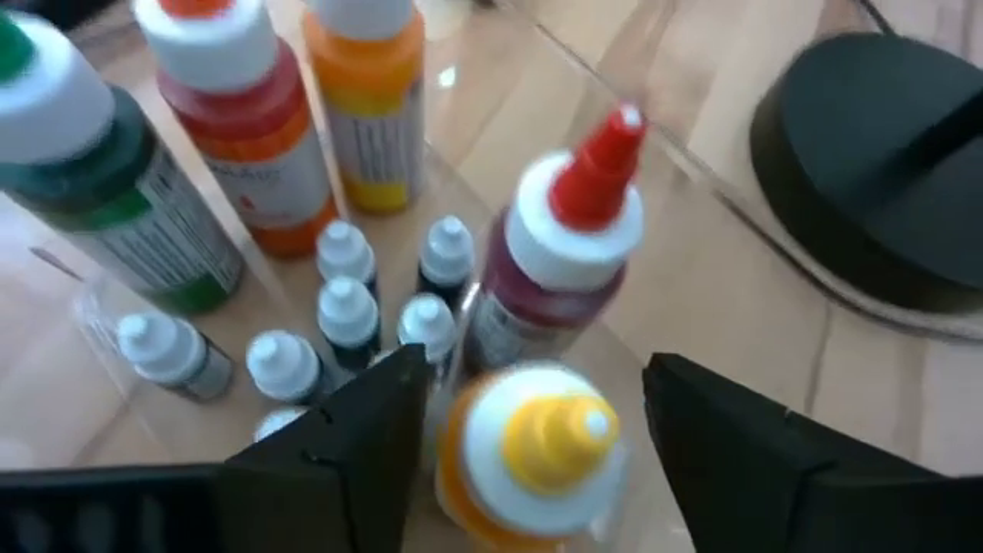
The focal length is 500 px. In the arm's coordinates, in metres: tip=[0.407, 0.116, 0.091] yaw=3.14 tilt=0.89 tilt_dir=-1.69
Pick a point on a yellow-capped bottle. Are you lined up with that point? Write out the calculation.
Yellow-capped bottle: at (529, 450)
Spot straight below the gripper: (496, 445)
Error right in the image ~ -0.008 m (measured in the arm's xy plane; from this camera angle, the point appears right of the landing spot)
Error up in the image ~ -0.023 m
Image right, in the arm's axes = (cos(yaw), sin(yaw)) = (cos(3.14), sin(3.14)) = (-1.000, 0.002)
Image up, in the arm's axes = (-sin(yaw), cos(yaw)) = (-0.002, -1.000)
Move = error right * image right + error up * image up = -0.008 * (-1.000, 0.002) + (-0.023) * (-0.002, -1.000) = (0.008, 0.023) m
Goal = tip + move = (0.407, 0.116) + (0.008, 0.023) = (0.415, 0.139) m
Length of the move = sqrt(0.008**2 + 0.023**2) = 0.024 m
Lined up (within 0.02 m)? 0.024 >= 0.02, so no
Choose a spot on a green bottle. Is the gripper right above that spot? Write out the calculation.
Green bottle: at (92, 175)
Spot straight below the gripper: (496, 445)
Error right in the image ~ -0.103 m
Error up in the image ~ 0.039 m
Image right, in the arm's axes = (cos(yaw), sin(yaw)) = (cos(3.14), sin(3.14)) = (-1.000, 0.002)
Image up, in the arm's axes = (-sin(yaw), cos(yaw)) = (-0.002, -1.000)
Move = error right * image right + error up * image up = -0.103 * (-1.000, 0.002) + 0.039 * (-0.002, -1.000) = (0.103, -0.039) m
Goal = tip + move = (0.407, 0.116) + (0.103, -0.039) = (0.510, 0.077) m
Length of the move = sqrt(0.103**2 + (-0.039)**2) = 0.110 m
Lined up (within 0.02 m)? 0.110 >= 0.02, so no
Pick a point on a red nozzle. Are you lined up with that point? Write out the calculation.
Red nozzle: at (590, 188)
Spot straight below the gripper: (496, 445)
Error right in the image ~ 0.003 m
Error up in the image ~ 0.021 m
Image right, in the arm's axes = (cos(yaw), sin(yaw)) = (cos(3.14), sin(3.14)) = (-1.000, 0.002)
Image up, in the arm's axes = (-sin(yaw), cos(yaw)) = (-0.002, -1.000)
Move = error right * image right + error up * image up = 0.003 * (-1.000, 0.002) + 0.021 * (-0.002, -1.000) = (-0.003, -0.021) m
Goal = tip + move = (0.407, 0.116) + (-0.003, -0.021) = (0.404, 0.095) m
Length of the move = sqrt((-0.003)**2 + (-0.021)**2) = 0.021 m
Lined up (within 0.02 m)? 0.021 >= 0.02, so no
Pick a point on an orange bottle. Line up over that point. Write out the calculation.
Orange bottle: at (369, 100)
Spot straight below the gripper: (496, 445)
Error right in the image ~ -0.047 m
Error up in the image ~ 0.083 m
Image right, in the arm's axes = (cos(yaw), sin(yaw)) = (cos(3.14), sin(3.14)) = (-1.000, 0.002)
Image up, in the arm's axes = (-sin(yaw), cos(yaw)) = (-0.002, -1.000)
Move = error right * image right + error up * image up = -0.047 * (-1.000, 0.002) + 0.083 * (-0.002, -1.000) = (0.047, -0.083) m
Goal = tip + move = (0.407, 0.116) + (0.047, -0.083) = (0.454, 0.033) m
Length of the move = sqrt(0.047**2 + (-0.083)**2) = 0.095 m
Lined up to begin with (within 0.02 m)? 0.095 >= 0.02, so no
